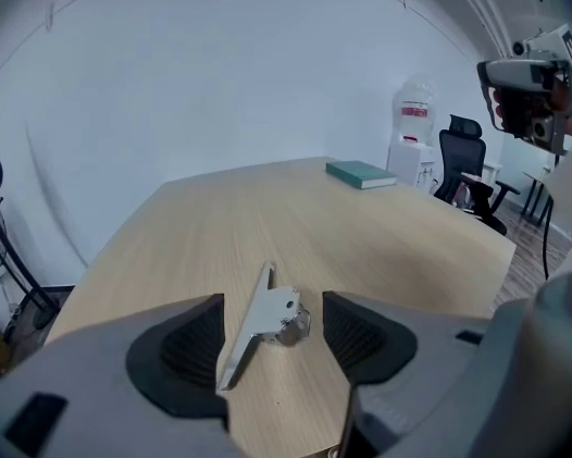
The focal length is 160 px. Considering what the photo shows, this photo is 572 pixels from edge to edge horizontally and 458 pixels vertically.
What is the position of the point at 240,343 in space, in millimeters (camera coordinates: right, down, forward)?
(-46, 123, 154)

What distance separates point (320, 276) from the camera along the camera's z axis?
0.245m

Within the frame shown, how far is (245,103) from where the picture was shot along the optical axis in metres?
0.700

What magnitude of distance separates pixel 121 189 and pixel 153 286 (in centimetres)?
93.8

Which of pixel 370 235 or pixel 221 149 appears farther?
pixel 221 149

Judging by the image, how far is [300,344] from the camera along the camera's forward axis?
165 millimetres

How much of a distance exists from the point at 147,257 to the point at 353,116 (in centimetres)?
128.1

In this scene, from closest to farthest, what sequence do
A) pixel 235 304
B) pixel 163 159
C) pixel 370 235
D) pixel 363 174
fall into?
pixel 235 304 → pixel 370 235 → pixel 363 174 → pixel 163 159

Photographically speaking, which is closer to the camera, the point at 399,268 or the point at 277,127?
the point at 399,268

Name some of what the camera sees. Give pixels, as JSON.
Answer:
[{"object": "small flat metal bracket", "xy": [262, 320]}]

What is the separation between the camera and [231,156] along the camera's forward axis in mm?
823

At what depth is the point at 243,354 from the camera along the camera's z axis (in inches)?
5.82

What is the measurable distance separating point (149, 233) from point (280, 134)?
0.814m

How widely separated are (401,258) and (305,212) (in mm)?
236

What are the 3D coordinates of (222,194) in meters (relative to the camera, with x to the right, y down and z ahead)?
(-0.224, -0.122, 0.543)

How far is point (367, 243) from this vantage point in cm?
30.2

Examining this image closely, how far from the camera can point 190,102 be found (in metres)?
0.606

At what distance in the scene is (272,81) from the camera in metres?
0.675
